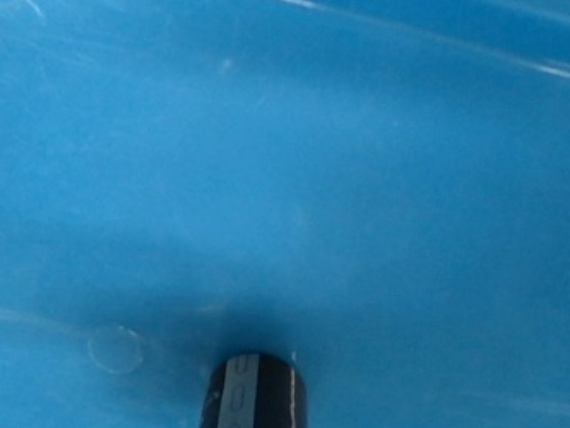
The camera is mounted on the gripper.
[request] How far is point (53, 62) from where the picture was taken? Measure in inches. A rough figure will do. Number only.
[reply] 6
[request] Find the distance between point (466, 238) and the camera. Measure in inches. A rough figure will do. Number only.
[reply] 7
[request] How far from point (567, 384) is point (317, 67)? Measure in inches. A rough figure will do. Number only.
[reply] 5
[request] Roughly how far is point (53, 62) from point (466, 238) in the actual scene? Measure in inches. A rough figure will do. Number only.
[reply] 5
